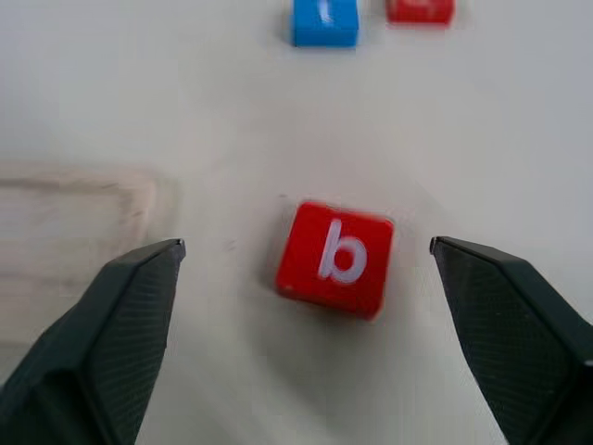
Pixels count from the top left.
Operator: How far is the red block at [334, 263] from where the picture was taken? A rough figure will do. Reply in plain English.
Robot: It's about 12 centimetres away.
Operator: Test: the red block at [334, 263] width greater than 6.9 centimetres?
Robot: No
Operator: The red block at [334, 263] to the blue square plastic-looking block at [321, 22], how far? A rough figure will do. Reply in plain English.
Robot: Just about 13 centimetres.
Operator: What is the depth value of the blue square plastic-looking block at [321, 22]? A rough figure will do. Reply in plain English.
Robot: 18 centimetres from the camera.
